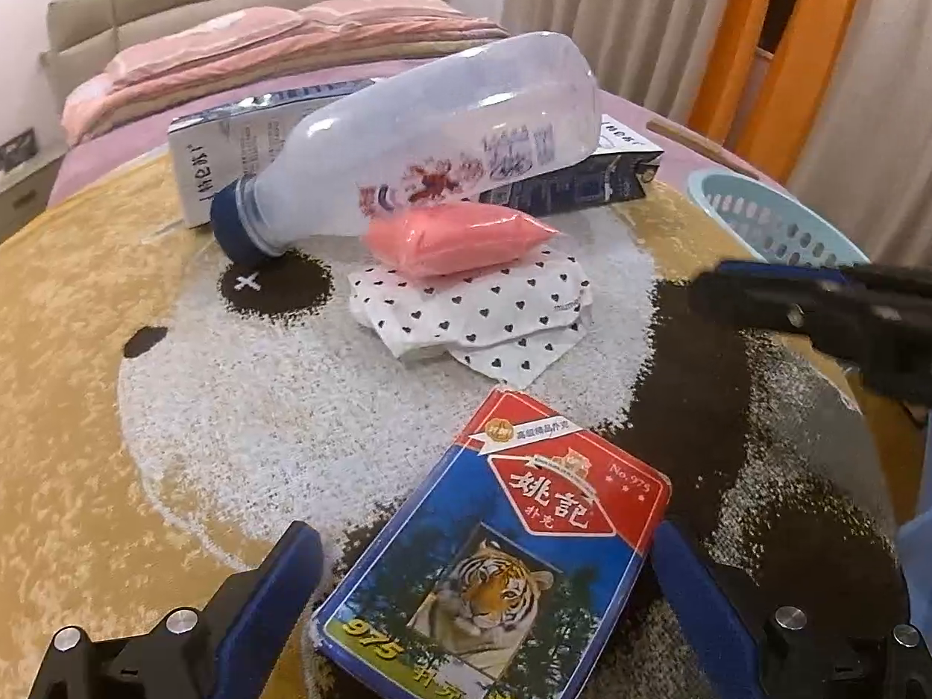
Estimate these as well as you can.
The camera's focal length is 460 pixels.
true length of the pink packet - 0.07 meters
